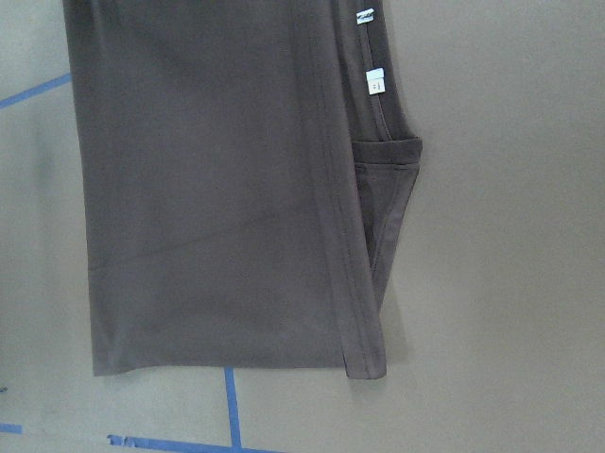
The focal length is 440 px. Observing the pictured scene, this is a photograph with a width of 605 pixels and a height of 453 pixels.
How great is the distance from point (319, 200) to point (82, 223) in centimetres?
27.6

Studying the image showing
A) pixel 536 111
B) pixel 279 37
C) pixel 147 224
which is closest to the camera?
pixel 536 111

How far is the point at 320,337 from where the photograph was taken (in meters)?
0.351

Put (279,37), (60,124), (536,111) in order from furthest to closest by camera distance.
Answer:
(60,124), (279,37), (536,111)

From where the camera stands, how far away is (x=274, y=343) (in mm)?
368

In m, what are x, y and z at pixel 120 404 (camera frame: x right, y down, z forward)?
(-0.184, 0.181, 0.438)

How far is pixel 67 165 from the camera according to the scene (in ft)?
1.571

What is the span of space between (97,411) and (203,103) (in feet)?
1.091

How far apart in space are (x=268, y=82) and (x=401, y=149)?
13.2 cm

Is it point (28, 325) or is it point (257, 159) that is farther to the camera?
point (28, 325)

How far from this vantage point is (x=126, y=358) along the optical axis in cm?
43.6

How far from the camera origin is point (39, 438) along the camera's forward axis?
1.596 feet

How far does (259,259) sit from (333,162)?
0.342ft

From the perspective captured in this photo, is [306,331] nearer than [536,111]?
No

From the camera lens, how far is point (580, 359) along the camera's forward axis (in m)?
0.280

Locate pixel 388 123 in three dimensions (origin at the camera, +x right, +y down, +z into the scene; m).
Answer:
(0.065, -0.077, 0.331)

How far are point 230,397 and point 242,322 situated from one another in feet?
0.228

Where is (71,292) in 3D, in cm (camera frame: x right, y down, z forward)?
(-25.1, 7.2, 47.1)

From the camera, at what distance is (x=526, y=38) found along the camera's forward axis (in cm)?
29.8

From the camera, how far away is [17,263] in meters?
0.510

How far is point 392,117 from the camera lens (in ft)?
1.082

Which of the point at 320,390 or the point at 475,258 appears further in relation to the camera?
the point at 320,390

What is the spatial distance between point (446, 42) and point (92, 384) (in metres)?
0.463
